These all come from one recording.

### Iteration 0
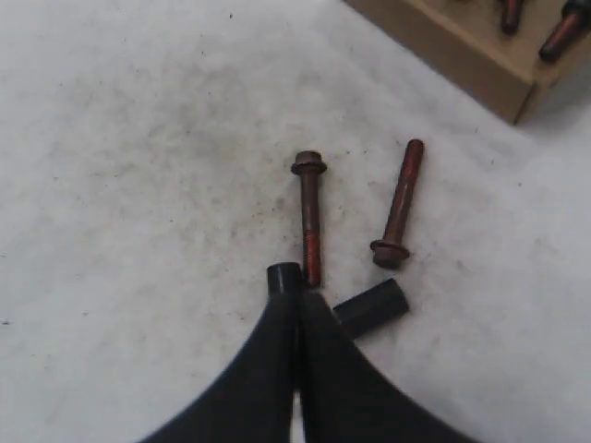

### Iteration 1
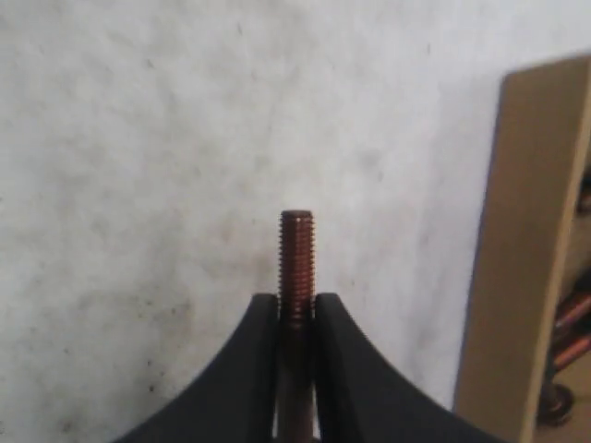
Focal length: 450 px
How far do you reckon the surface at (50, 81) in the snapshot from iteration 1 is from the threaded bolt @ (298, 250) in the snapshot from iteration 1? ~9.4 cm
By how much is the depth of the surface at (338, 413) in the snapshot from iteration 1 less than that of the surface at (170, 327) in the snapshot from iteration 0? 16.0 cm
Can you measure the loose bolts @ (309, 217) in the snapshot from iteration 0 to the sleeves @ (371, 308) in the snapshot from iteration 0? ~5.7 cm
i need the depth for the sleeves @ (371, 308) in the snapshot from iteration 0 ~21.4 cm
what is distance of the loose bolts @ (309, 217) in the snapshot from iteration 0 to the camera ~23.9 cm
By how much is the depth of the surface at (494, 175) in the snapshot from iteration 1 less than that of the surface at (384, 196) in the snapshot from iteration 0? 5.9 cm
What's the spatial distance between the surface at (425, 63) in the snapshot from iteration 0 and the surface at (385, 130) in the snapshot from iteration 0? ~5.2 cm
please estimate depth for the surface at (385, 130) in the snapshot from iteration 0 ~26.2 cm
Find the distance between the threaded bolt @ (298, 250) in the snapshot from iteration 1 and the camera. ~10.9 cm
